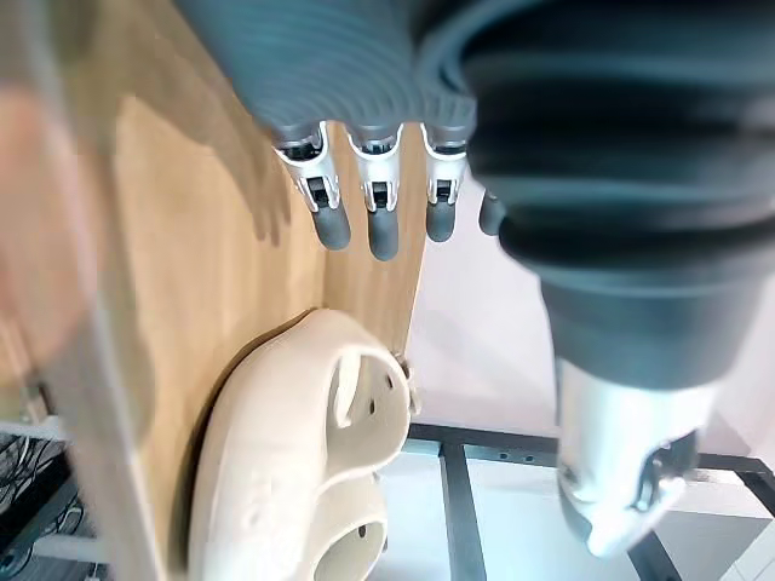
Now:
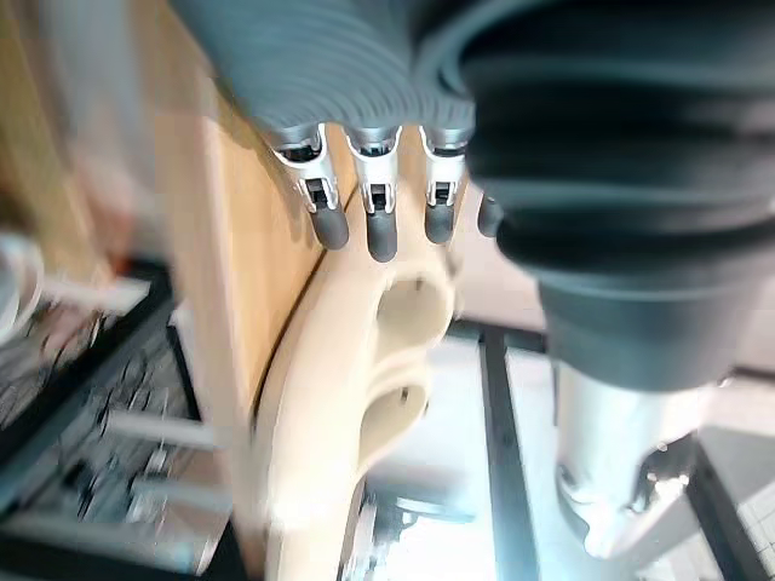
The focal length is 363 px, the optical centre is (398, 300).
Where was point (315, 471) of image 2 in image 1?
out of view
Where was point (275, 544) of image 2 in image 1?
out of view
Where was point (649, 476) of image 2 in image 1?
on the gripper
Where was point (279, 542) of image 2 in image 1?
out of view
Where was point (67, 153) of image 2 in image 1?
out of view
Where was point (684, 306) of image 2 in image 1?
on the gripper
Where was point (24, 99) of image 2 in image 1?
out of view
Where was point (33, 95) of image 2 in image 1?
out of view
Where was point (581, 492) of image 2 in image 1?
on the gripper
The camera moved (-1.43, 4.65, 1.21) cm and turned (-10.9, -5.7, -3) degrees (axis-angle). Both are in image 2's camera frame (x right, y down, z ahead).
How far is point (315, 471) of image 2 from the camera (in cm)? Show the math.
Same point in image 1: out of view, so can't triangulate
Estimated depth ≈ 11.5 cm
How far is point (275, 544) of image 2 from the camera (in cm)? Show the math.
Same point in image 1: out of view, so can't triangulate
Estimated depth ≈ 12.3 cm
